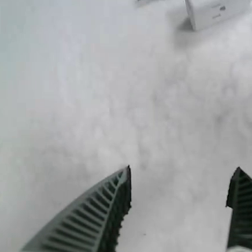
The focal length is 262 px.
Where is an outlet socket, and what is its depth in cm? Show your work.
Position in the image: (215, 4)
Edges: (186, 9), (247, 9)
Size in pixels = 247 − 186 = 61 px
Physical size ≈ 4.2 cm
Distance = focal length × physical size / size in pixels = 262 × 4.2 / 61 = 18.0 cm
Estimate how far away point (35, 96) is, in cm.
21.2
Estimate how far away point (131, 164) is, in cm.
18.0
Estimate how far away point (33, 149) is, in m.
0.20
